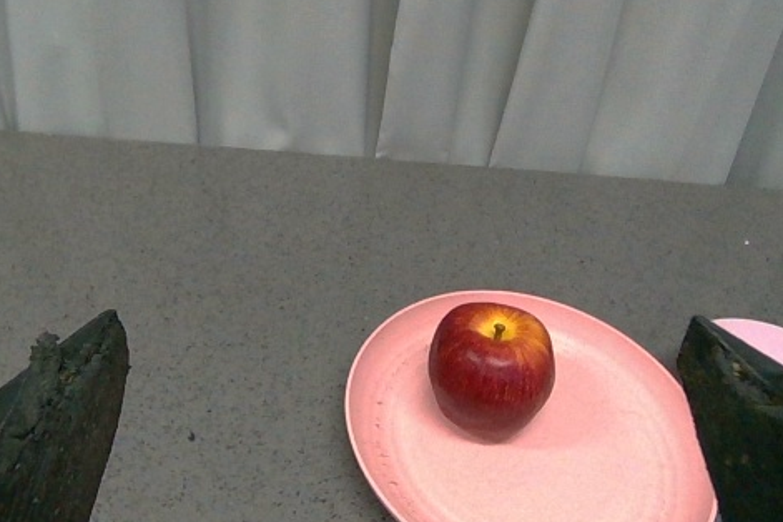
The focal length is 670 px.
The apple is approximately 7.5 cm in width.
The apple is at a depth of 39.7 cm.
